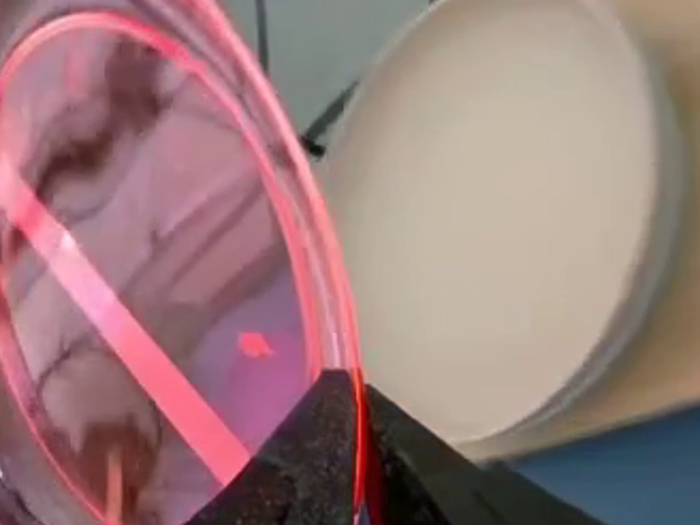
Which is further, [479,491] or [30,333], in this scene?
[30,333]

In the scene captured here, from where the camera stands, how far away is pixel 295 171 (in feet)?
0.379

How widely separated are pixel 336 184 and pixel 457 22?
0.356ft

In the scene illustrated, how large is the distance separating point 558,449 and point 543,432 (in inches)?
1.94

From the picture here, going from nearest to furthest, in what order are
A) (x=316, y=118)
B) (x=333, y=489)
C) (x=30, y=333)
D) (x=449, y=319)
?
(x=333, y=489), (x=30, y=333), (x=449, y=319), (x=316, y=118)

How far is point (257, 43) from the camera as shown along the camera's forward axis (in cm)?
276.1

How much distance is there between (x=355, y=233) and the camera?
0.387 metres

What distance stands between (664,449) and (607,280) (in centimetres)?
7.8

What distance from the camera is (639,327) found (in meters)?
0.262

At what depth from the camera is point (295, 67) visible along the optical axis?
245.5cm

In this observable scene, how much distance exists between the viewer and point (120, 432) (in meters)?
0.164

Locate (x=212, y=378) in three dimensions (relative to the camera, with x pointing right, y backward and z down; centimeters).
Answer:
(-3.0, -14.8, 2.5)

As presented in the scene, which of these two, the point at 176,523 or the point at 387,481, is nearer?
the point at 387,481

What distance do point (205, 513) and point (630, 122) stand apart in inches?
9.26

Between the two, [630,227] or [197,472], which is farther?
[630,227]

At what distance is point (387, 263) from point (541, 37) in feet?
0.448

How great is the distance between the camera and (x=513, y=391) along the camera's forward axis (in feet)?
0.964

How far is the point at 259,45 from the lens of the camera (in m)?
2.738

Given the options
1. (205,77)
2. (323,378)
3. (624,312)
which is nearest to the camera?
(323,378)

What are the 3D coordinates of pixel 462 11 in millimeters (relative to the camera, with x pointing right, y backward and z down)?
(49, -316, -111)

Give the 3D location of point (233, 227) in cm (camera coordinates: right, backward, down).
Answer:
(-2.4, -14.0, -0.7)

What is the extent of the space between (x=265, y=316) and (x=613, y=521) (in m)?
0.232

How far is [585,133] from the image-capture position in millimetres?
284
